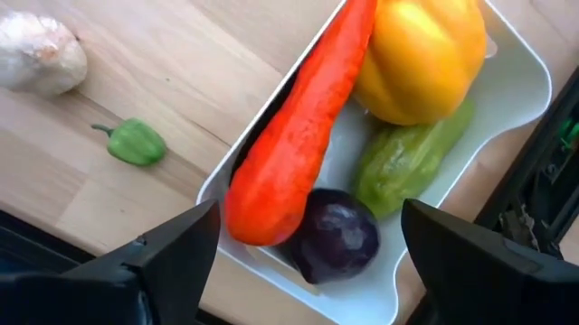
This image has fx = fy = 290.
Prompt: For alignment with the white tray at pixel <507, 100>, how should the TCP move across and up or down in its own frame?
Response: You'd move 14.6 centimeters to the right and 2.5 centimeters up.

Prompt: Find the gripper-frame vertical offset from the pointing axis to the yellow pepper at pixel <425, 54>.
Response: Move the gripper 5.6 centimeters up.

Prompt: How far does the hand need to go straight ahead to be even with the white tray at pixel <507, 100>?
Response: The white tray at pixel <507, 100>: 11.7 centimeters.

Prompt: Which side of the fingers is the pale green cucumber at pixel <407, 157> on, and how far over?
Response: I'd say 7.0 centimeters to the right.

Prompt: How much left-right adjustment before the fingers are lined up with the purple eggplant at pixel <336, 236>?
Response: I'd say 1.7 centimeters to the right.

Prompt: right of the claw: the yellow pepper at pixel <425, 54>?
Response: yep

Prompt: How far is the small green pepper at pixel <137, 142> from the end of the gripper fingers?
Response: It measures 13.8 centimeters.

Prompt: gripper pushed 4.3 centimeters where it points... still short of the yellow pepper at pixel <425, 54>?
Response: yep

